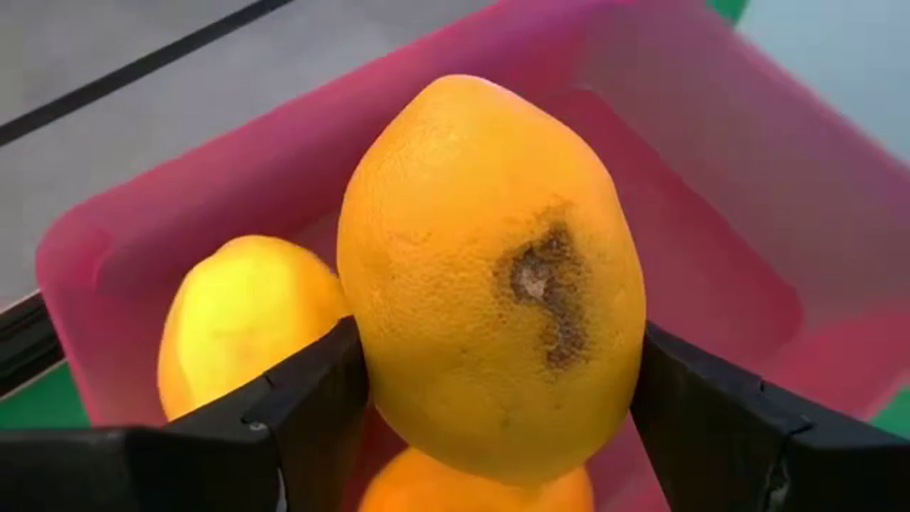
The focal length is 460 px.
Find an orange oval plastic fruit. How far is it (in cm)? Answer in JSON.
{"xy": [491, 269], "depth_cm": 8.1}
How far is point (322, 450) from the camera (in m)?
0.07
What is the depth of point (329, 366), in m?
0.08
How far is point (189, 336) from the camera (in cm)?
13.3
